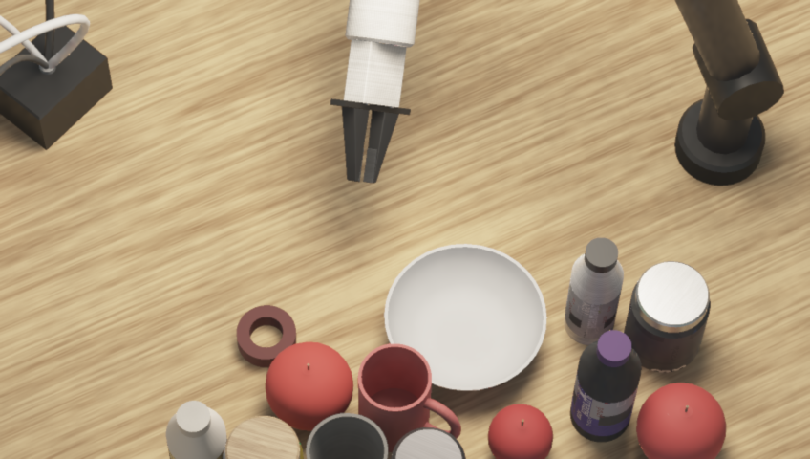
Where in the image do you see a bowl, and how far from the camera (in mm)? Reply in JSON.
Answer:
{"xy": [467, 315], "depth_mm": 2360}

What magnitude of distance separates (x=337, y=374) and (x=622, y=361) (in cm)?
26.5

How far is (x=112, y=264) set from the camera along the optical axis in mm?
2384

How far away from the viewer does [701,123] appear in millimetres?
2393

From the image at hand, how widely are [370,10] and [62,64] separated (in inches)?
13.56

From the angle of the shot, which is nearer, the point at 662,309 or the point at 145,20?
the point at 662,309

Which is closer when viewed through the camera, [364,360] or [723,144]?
[364,360]

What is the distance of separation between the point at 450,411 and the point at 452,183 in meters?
0.291

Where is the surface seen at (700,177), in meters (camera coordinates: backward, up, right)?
(-2.425, 0.051, 0.290)

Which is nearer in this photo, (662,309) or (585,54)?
(662,309)

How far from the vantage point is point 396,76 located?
229.2 centimetres

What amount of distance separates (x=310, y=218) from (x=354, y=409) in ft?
0.681

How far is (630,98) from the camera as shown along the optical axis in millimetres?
2479

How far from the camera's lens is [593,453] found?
7.544 feet

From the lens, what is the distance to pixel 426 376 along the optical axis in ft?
7.375

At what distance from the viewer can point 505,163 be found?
2.443 m

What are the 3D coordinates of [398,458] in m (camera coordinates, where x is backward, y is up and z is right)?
(-2.163, -0.200, -0.005)

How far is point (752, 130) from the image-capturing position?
2.424 metres
